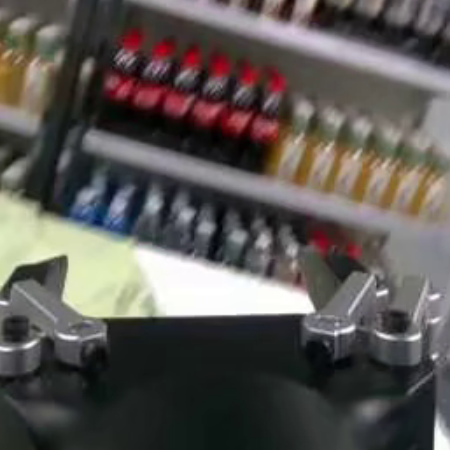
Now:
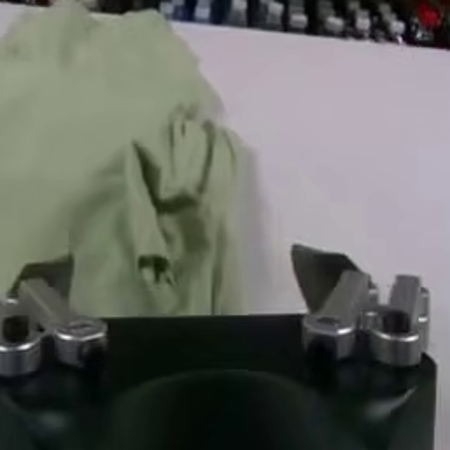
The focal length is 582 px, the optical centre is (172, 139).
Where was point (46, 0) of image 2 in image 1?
out of view
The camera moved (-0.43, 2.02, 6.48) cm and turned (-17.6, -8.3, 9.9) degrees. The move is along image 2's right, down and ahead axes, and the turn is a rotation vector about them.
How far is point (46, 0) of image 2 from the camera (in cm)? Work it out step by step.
Match in image 1: out of view, so can't triangulate
Depth by eye ≈ 136.8 cm
